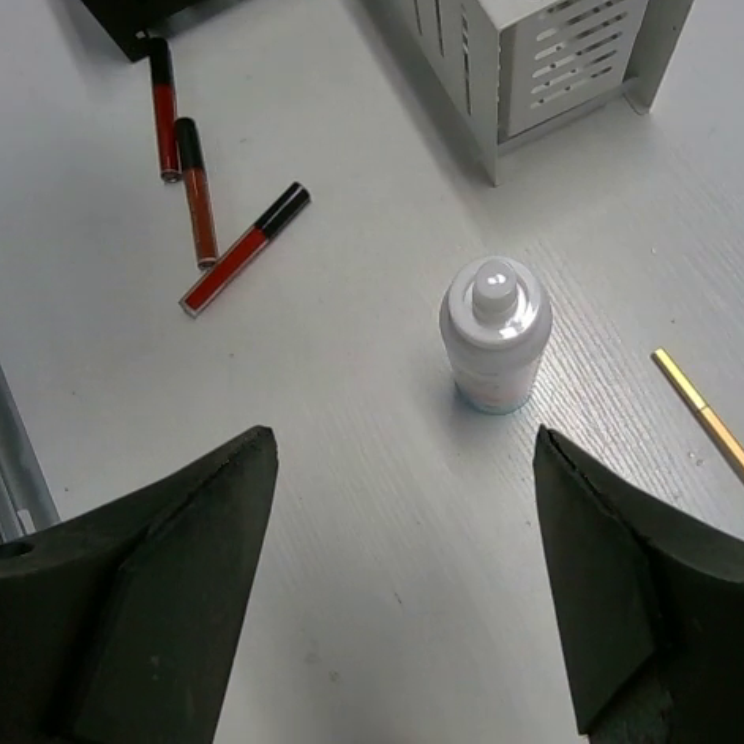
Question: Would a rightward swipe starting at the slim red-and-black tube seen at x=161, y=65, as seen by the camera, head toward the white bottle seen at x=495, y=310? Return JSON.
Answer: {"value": "yes"}

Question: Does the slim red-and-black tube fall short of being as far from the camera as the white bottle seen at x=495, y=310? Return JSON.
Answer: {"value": "no"}

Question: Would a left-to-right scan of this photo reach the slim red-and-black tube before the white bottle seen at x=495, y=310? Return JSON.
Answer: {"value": "yes"}

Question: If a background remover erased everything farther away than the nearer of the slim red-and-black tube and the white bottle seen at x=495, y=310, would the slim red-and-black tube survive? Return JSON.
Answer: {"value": "no"}

